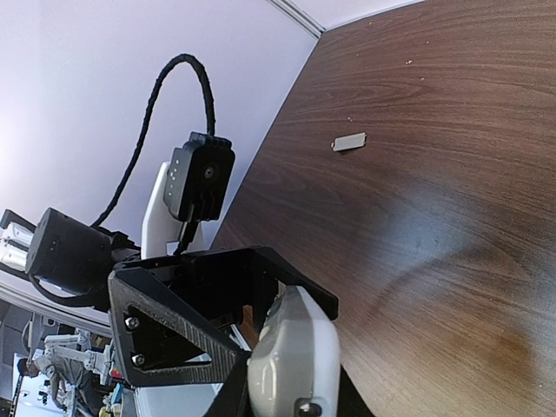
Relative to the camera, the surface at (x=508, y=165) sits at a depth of 23.4 centimeters.
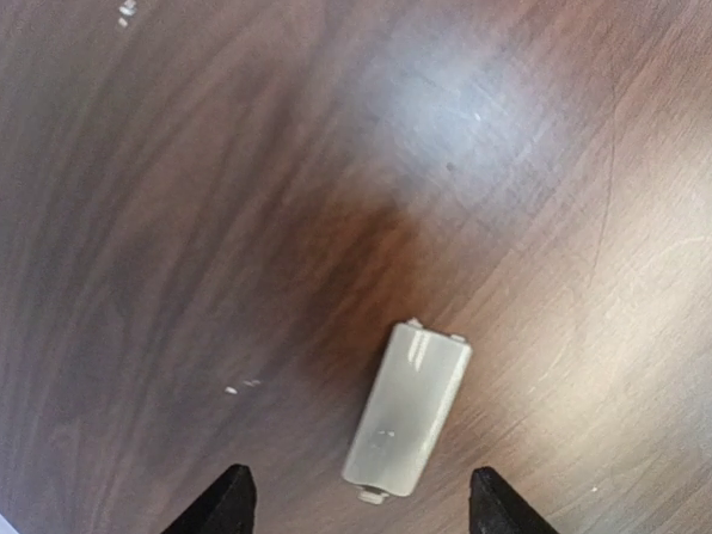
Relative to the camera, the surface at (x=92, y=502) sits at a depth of 15.9 centimeters.
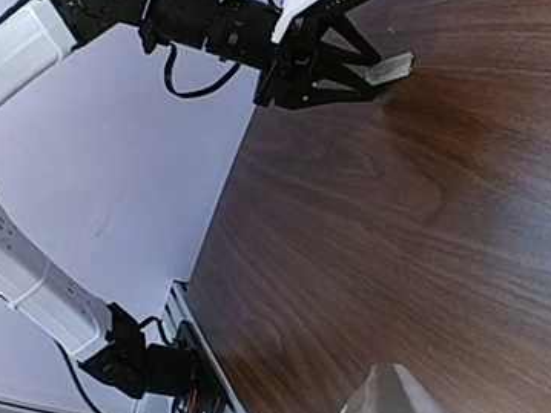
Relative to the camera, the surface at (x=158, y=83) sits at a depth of 73.5 centimeters.
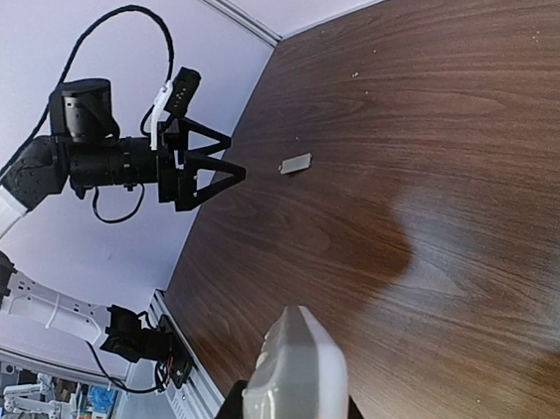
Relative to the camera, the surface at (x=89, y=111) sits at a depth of 30.8 centimeters.
